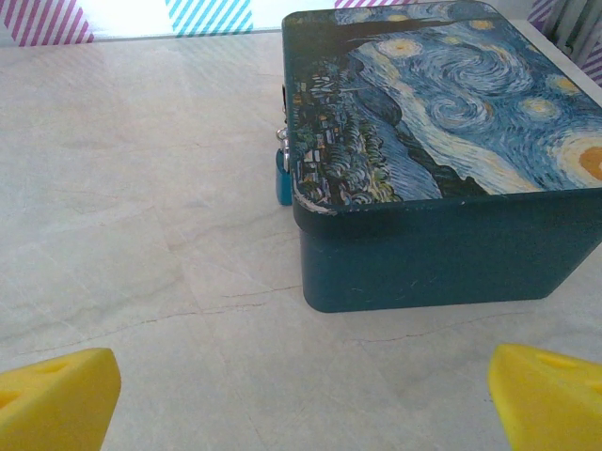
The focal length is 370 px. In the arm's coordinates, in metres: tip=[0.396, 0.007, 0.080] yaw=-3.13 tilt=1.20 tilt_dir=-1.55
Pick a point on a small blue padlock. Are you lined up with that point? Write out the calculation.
Small blue padlock: pixel (282, 178)
Going straight down, the gripper lands at: (307, 435)
Error right in the image ≈ -0.012 m
Error up in the image ≈ 0.129 m
Image right, in the arm's axes = (cos(yaw), sin(yaw)) = (cos(-3.13), sin(-3.13)) = (-1.000, -0.012)
Image up, in the arm's axes = (-sin(yaw), cos(yaw)) = (0.012, -1.000)
Move = error right × image right + error up × image up = -0.012 × (-1.000, -0.012) + 0.129 × (0.012, -1.000) = (0.014, -0.129) m
New position = tip + move = (0.396, 0.007) + (0.014, -0.129) = (0.410, -0.122) m
Distance to move = √(0.014² + (-0.129)²) = 0.130 m
Lined up (within 0.02 m)? 0.130 ≥ 0.02, so no
